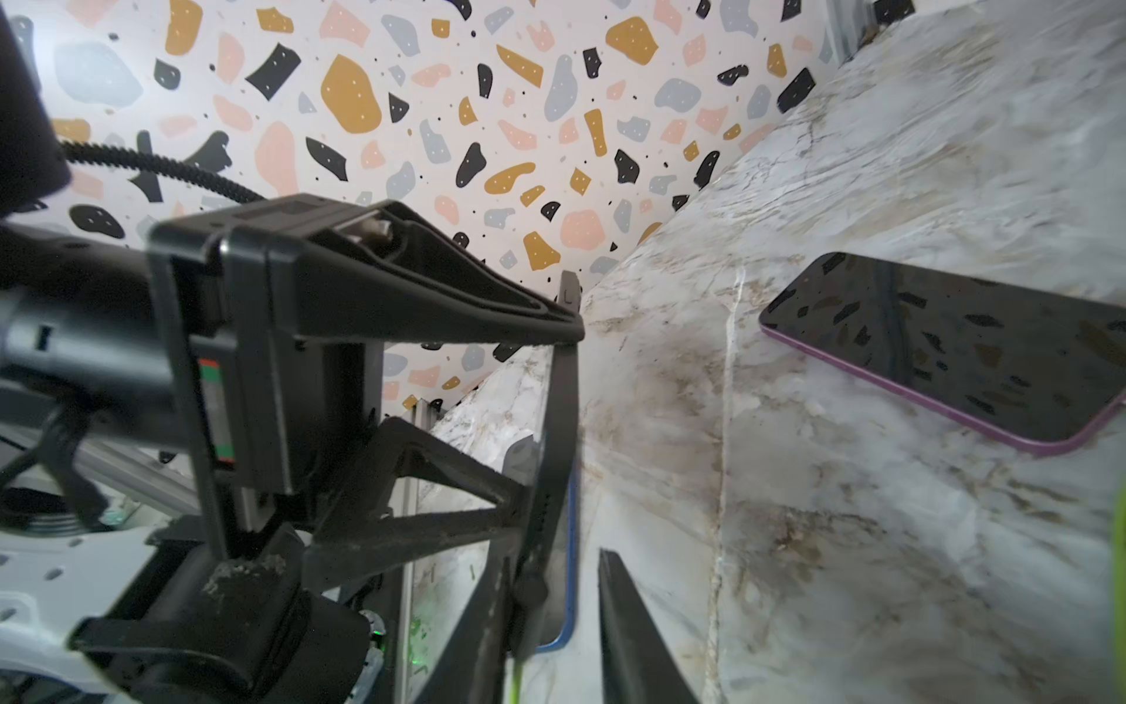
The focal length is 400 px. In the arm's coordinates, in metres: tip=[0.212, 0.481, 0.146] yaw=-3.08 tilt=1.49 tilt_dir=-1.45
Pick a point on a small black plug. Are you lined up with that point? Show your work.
Small black plug: pixel (529, 594)
Going straight down, the gripper lands at: (557, 574)
Error right in the image ≈ -0.003 m
Error up in the image ≈ -0.007 m
Image right, in the arm's axes = (cos(yaw), sin(yaw)) = (cos(-3.08), sin(-3.08)) = (-0.998, -0.062)
Image up, in the arm's axes = (-sin(yaw), cos(yaw)) = (0.062, -0.998)
Move = error right * image right + error up * image up = -0.003 * (-0.998, -0.062) + (-0.007) * (0.062, -0.998) = (0.003, 0.007) m
New position = tip + move = (0.212, 0.481) + (0.003, 0.007) = (0.215, 0.488) m
Length of the move = sqrt(0.003^2 + 0.007^2) = 0.008 m
Lined up (within 0.02 m)? 0.008 < 0.02, so yes
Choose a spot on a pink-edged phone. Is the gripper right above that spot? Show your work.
Pink-edged phone: pixel (949, 352)
Going straight down, the gripper lands at: (557, 574)
Error right in the image ≈ 0.147 m
Error up in the image ≈ 0.103 m
Image right, in the arm's axes = (cos(yaw), sin(yaw)) = (cos(-3.08), sin(-3.08)) = (-0.998, -0.062)
Image up, in the arm's axes = (-sin(yaw), cos(yaw)) = (0.062, -0.998)
Move = error right * image right + error up * image up = 0.147 * (-0.998, -0.062) + 0.103 * (0.062, -0.998) = (-0.140, -0.112) m
New position = tip + move = (0.212, 0.481) + (-0.140, -0.112) = (0.072, 0.369) m
Length of the move = sqrt((-0.140)^2 + (-0.112)^2) = 0.179 m
Lined up (within 0.02 m)? 0.179 >= 0.02, so no
